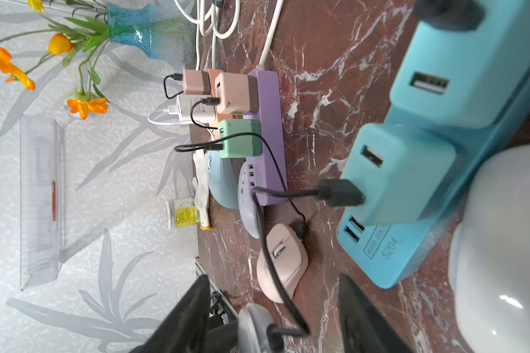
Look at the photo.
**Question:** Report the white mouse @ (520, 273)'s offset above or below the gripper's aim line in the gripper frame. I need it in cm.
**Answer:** 1.0 up

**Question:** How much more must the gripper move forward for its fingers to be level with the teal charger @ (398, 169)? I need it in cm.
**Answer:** 1.7

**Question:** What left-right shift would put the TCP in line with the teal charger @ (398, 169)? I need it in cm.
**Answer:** 5.1 to the right

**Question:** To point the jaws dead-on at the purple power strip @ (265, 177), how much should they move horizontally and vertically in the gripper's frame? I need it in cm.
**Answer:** 1.0 to the left / 5.1 down

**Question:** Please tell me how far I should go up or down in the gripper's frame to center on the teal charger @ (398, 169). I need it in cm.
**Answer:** 4.3 up

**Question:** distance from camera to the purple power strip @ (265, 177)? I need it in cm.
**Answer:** 26.6

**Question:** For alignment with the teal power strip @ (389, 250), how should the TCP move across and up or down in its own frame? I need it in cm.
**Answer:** 7.3 to the right / 2.2 down

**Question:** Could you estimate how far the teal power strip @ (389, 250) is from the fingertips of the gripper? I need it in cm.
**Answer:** 8.5

